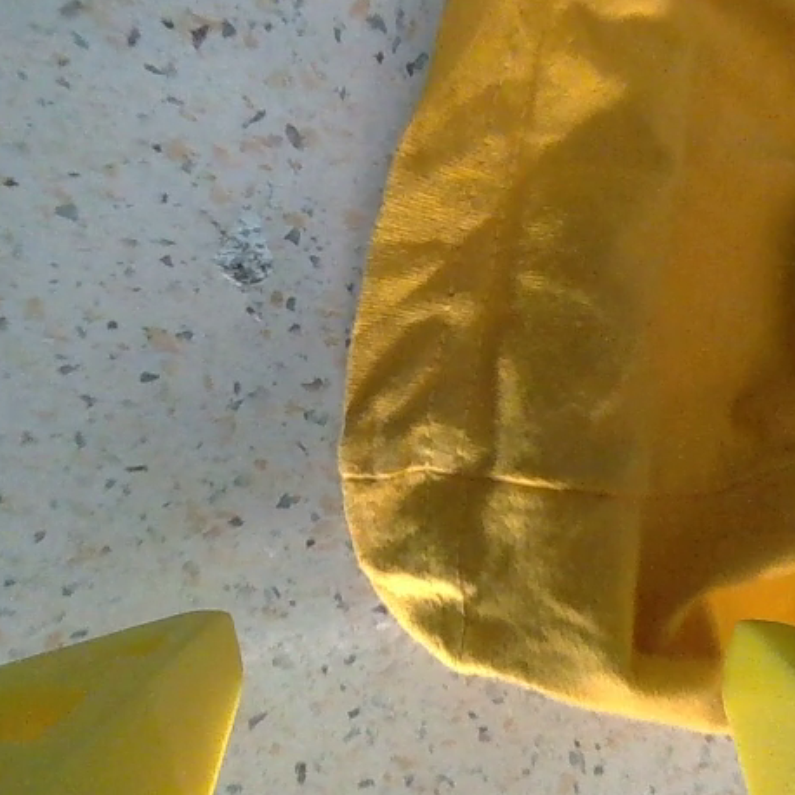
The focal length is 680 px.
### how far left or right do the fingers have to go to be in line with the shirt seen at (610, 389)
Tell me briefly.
19 mm to the right, more or less.

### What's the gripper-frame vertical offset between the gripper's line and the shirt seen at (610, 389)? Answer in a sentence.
Shift 29 mm up to line up.

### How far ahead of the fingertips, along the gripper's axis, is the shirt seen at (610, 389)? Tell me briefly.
About 23 mm.

